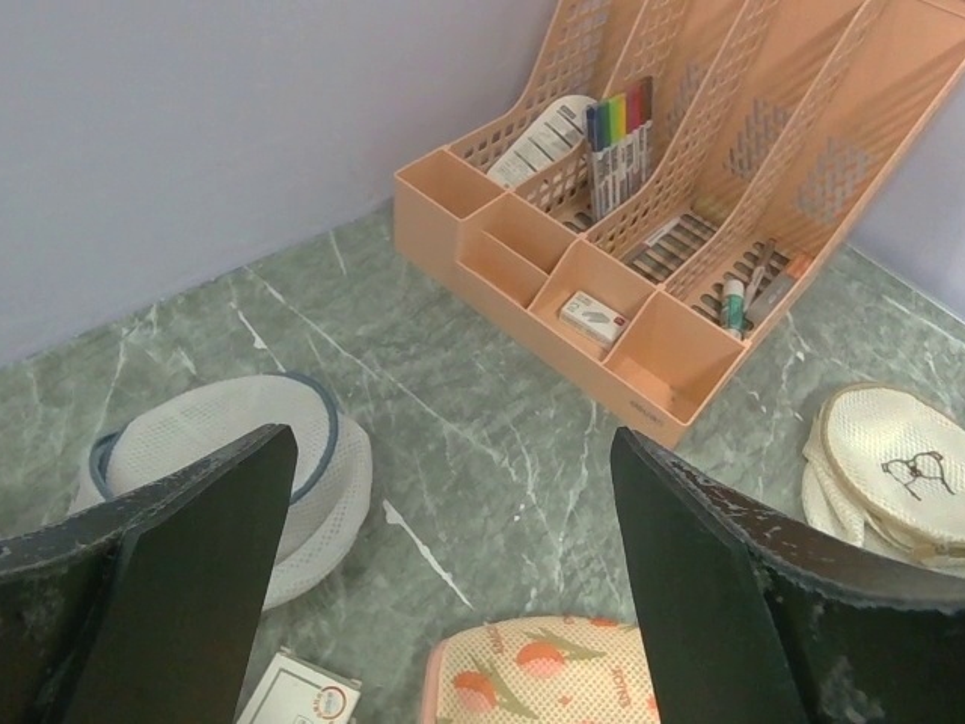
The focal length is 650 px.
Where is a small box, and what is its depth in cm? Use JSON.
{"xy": [303, 694], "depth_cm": 36.6}
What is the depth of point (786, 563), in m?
0.074
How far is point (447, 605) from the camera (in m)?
0.439
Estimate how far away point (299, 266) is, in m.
0.612
